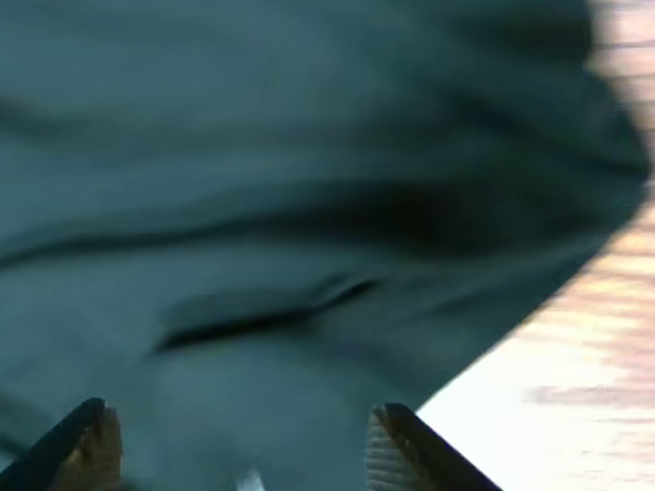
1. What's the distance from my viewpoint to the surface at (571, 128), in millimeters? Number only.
202
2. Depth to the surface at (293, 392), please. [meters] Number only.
0.263
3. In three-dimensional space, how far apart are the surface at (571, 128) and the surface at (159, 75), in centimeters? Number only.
14.0
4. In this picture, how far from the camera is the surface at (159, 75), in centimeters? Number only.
21.8
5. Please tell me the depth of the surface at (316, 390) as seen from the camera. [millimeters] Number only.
260
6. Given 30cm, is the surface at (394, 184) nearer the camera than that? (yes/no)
Yes.
